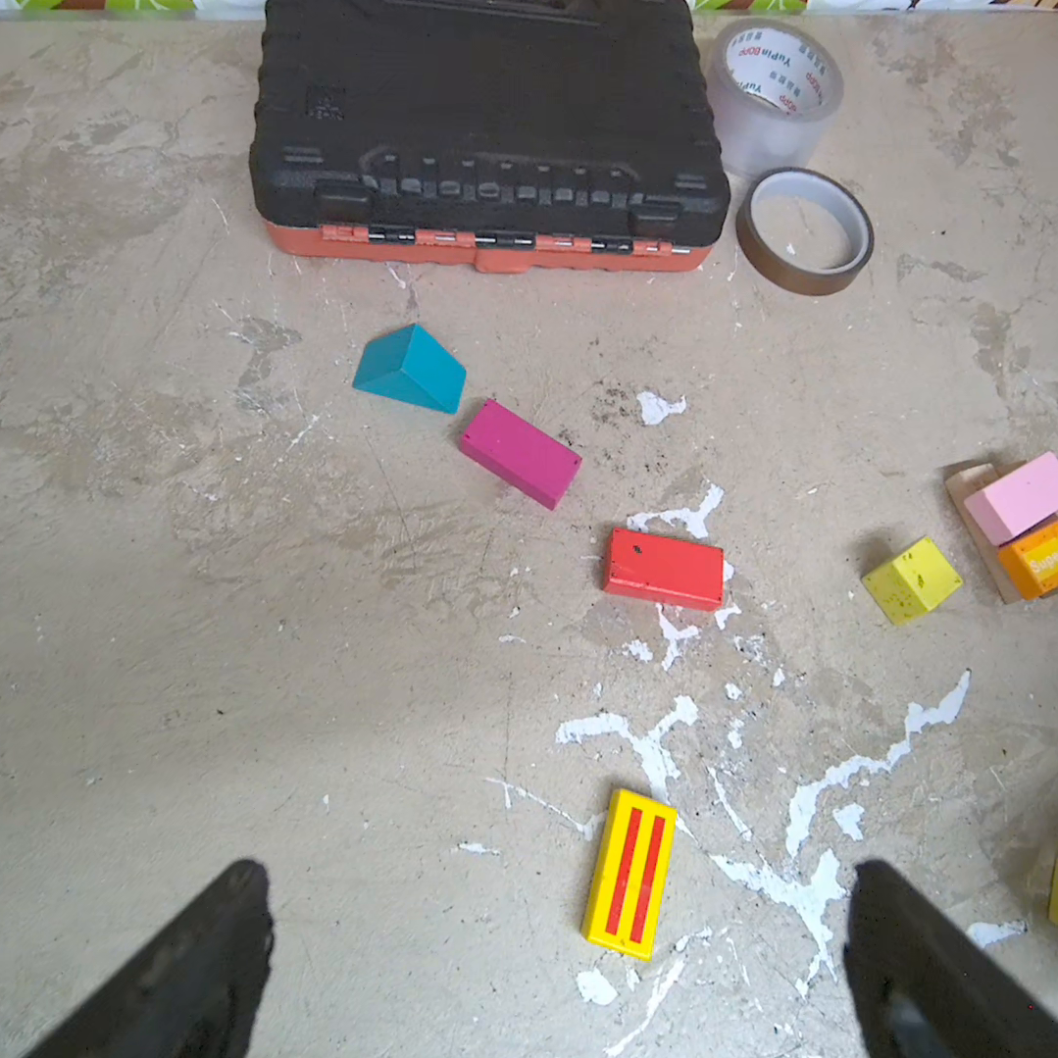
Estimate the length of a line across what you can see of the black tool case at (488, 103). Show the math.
Actual span ~ 25.7 cm
Edge pixels: (257, 103), (706, 103)
Apparent span = 706 - 257 = 449 px
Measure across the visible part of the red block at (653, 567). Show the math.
Actual span ~ 6.0 cm
Edge pixels: (608, 559), (722, 581)
Apparent span = sqrt((722 - 608)**2 + (581 - 559)**2) = 116 px
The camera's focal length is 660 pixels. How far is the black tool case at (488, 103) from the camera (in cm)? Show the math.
Depth = focal length * actual span / apparent span = 660 * 25.7 / 449 = 37.8 cm
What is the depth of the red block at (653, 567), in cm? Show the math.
Depth = focal length * actual span / apparent span = 660 * 6.0 / 116 = 34.1 cm
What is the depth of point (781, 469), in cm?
38.8
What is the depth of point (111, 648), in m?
0.296
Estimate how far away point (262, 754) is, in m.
0.291
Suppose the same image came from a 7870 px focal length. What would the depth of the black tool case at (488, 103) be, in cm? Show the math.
Depth = focal length * actual span / apparent span = 7870 * 25.7 / 449 = 450.5 cm
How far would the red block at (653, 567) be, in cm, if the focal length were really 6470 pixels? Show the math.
Depth = focal length * actual span / apparent span = 6470 * 6.0 / 116 = 334.7 cm
